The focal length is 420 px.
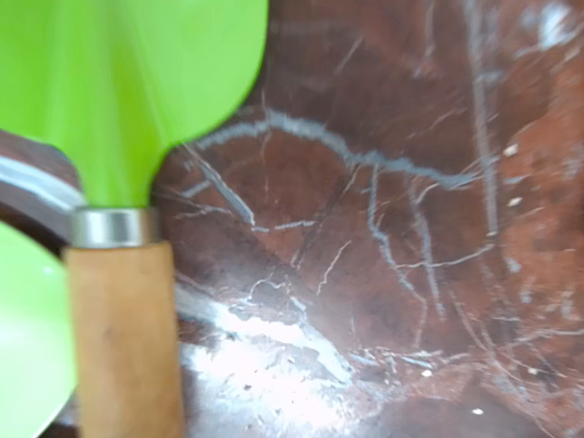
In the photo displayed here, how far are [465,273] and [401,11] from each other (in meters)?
0.075

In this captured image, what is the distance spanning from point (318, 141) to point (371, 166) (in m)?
0.017

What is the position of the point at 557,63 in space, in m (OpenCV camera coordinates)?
(0.077, -0.042, 0.117)

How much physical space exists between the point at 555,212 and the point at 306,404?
0.102 meters

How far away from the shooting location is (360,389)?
13.7 cm

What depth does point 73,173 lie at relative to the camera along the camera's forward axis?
0.354 feet

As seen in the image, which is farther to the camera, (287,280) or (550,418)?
(550,418)

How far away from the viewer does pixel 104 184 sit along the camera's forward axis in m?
0.099

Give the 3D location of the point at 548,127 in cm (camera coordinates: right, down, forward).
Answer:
(7.9, -2.6, 12.1)

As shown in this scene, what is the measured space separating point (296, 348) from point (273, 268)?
0.087 feet

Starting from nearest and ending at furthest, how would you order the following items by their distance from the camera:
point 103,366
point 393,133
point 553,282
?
point 103,366
point 393,133
point 553,282

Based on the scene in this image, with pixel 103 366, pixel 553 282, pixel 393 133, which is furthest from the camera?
pixel 553 282

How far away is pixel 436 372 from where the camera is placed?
0.457 ft

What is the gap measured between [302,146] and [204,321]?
0.054 meters

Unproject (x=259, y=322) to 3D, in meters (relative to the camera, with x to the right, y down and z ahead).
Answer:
(-0.009, 0.030, 0.125)

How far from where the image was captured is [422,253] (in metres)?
0.127

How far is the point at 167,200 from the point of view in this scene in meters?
0.112

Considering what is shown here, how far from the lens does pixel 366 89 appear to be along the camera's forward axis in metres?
0.112

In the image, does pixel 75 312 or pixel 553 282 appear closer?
pixel 75 312

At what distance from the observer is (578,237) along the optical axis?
0.438 feet

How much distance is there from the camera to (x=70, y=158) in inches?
3.99

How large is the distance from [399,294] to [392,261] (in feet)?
0.038

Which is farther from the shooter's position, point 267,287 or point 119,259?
point 267,287
